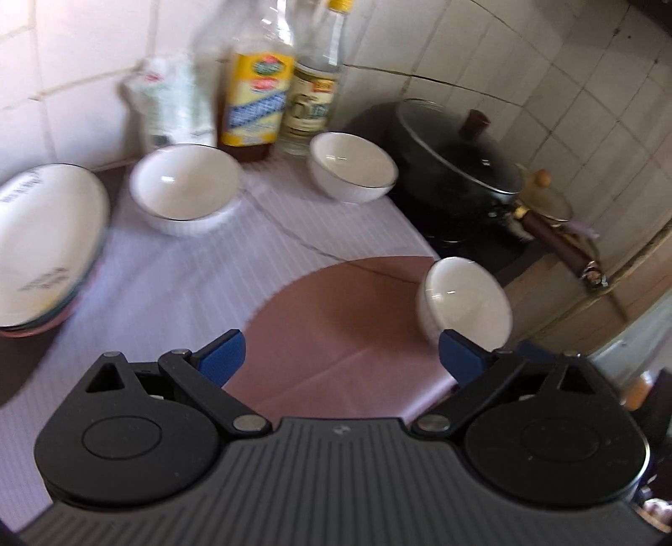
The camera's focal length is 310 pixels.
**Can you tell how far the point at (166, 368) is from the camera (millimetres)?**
About 80mm

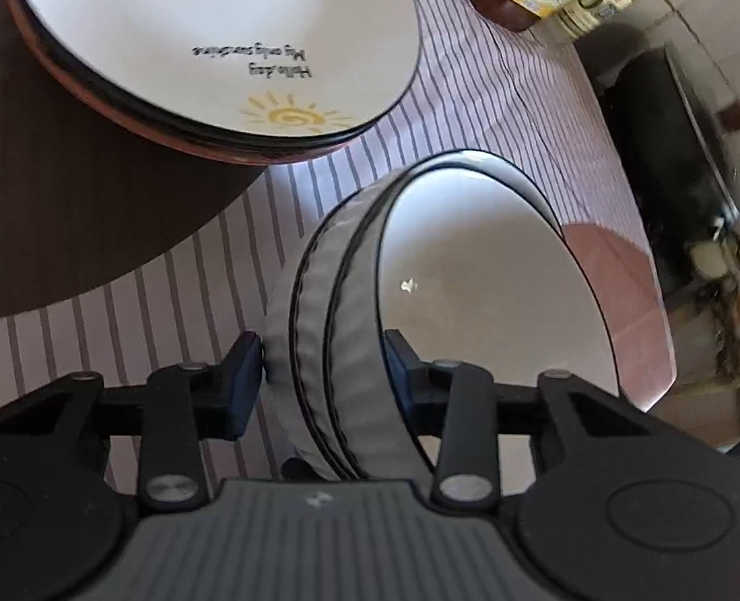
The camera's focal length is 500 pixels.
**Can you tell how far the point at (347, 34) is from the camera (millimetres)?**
About 225mm

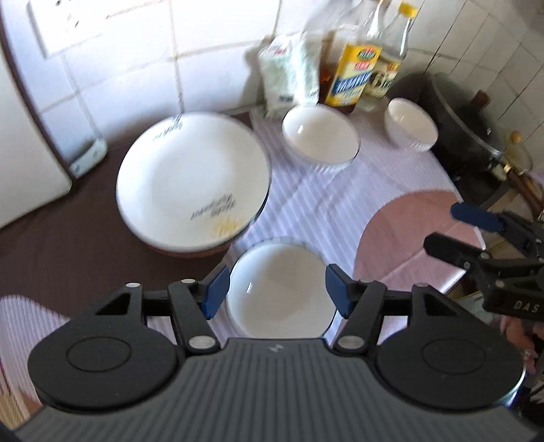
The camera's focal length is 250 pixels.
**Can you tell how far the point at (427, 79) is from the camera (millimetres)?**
About 542mm

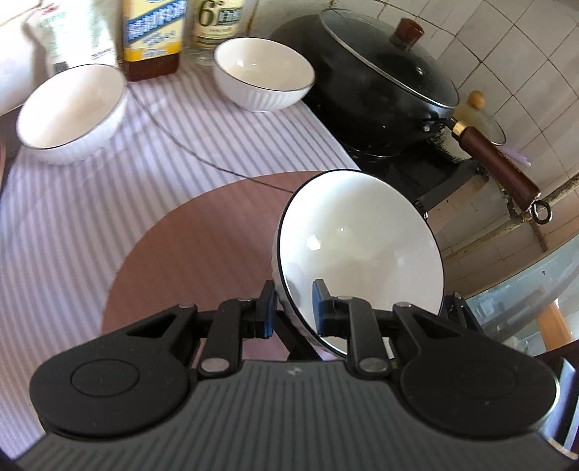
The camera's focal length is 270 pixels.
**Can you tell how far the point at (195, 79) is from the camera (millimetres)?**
About 295mm

